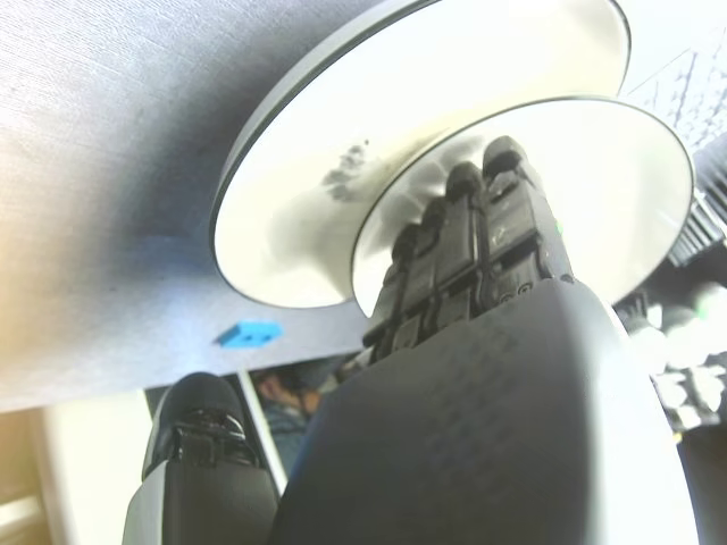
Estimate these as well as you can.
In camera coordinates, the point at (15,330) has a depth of 16.4 centimetres.
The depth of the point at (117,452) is 46.5 centimetres.
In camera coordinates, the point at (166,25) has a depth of 9.1 centimetres.
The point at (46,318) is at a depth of 16.7 centimetres.
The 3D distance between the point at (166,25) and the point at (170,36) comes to 0.3 centimetres.
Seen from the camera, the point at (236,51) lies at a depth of 10.5 centimetres.
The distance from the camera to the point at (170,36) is 9.4 centimetres.
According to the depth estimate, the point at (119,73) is 9.6 centimetres from the camera.
